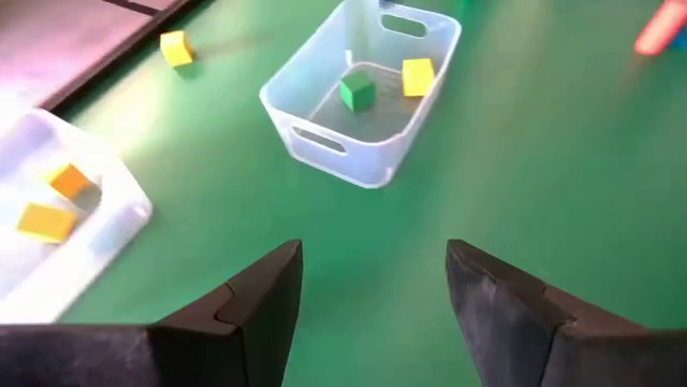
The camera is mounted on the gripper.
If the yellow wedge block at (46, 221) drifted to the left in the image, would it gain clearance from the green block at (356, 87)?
yes
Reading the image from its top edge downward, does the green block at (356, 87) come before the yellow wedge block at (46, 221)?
yes
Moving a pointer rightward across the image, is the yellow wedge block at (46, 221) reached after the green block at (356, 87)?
no
